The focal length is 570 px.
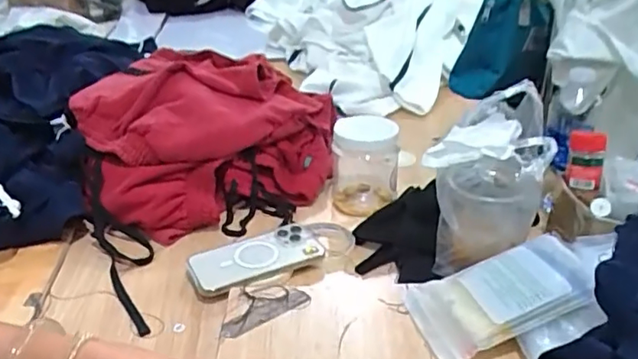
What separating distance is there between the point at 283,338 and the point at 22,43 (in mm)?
824

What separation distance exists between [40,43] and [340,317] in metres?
0.810

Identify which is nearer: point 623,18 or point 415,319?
point 415,319

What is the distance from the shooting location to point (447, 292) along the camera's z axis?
0.575m

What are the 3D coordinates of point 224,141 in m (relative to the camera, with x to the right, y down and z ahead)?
(-0.134, -0.054, 0.808)

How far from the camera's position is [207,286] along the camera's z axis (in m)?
0.666

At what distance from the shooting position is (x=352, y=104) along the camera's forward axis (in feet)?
3.675

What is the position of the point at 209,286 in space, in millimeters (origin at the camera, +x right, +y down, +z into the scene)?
(-128, 124, 665)

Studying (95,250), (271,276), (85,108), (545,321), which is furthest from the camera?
(85,108)

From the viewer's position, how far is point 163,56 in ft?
3.350

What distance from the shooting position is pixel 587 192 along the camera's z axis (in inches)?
27.33

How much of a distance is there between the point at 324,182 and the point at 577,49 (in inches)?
15.84

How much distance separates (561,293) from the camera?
53.0 centimetres

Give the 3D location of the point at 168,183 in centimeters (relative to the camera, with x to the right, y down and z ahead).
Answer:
(-20.2, 0.6, 76.8)

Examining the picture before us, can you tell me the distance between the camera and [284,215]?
832 mm

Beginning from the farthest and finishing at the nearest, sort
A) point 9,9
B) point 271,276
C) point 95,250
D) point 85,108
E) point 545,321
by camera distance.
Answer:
point 9,9
point 85,108
point 95,250
point 271,276
point 545,321

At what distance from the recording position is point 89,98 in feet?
2.783

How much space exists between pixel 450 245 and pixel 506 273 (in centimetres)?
10.8

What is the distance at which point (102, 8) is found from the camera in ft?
5.800

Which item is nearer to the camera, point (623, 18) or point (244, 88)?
point (623, 18)

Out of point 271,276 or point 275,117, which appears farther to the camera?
point 275,117

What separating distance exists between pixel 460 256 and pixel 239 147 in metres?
0.346

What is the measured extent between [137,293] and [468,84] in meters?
0.549
